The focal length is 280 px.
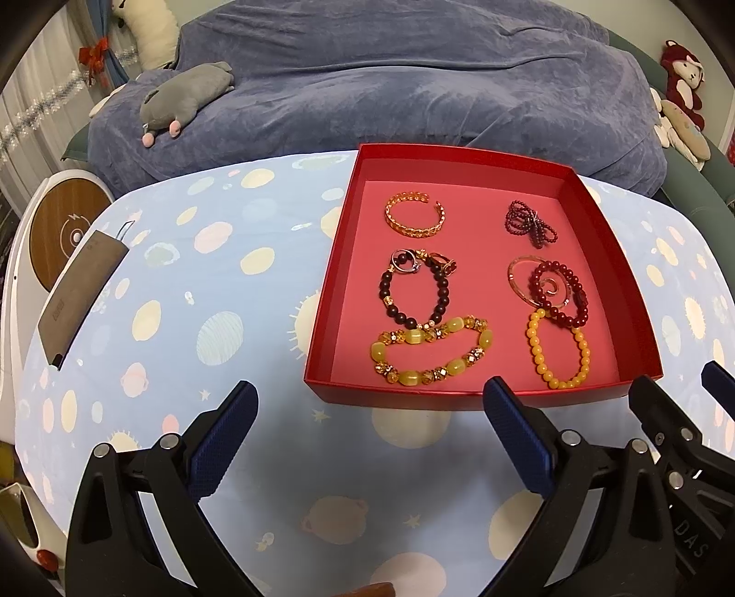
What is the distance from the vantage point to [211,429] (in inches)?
2.84

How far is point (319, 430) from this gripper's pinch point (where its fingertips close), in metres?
0.068

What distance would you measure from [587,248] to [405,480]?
0.863 feet

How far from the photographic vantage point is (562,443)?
6.0 cm

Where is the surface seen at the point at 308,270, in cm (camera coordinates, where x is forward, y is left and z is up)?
(23.5, 5.1, 2.3)

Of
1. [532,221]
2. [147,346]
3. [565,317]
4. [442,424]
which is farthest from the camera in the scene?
[532,221]

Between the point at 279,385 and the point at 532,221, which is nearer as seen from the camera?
the point at 279,385

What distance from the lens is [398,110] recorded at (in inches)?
24.16

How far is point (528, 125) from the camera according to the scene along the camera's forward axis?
0.586 m

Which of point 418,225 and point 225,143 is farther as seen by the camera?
point 225,143

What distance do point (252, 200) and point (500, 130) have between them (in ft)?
2.227

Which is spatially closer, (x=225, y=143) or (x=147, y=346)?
(x=147, y=346)

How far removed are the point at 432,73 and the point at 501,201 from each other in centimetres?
75.9

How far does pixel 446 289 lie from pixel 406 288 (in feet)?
0.101

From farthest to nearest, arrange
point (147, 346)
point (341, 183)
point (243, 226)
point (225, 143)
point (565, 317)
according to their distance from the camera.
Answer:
1. point (225, 143)
2. point (341, 183)
3. point (243, 226)
4. point (147, 346)
5. point (565, 317)

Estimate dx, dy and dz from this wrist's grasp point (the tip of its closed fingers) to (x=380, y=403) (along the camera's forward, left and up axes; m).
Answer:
(0.026, -0.007, -0.026)

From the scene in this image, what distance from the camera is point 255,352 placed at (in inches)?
7.75

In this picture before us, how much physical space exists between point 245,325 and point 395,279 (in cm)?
12.5

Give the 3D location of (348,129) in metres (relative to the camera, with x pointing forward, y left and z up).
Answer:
(0.646, 0.050, 0.443)

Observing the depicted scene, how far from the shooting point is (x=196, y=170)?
0.714 m

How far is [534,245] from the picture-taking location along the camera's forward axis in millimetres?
234

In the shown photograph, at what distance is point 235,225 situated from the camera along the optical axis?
0.908 ft

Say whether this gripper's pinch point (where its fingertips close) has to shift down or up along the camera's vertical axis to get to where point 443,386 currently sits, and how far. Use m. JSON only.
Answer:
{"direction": "down", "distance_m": 0.023}

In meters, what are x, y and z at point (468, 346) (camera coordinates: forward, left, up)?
(0.187, -0.070, -0.034)

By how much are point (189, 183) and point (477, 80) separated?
907 mm

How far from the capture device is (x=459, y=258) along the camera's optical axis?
0.756 ft

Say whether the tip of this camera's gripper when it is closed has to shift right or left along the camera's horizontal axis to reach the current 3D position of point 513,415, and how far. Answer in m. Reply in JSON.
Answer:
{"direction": "right", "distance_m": 0.049}
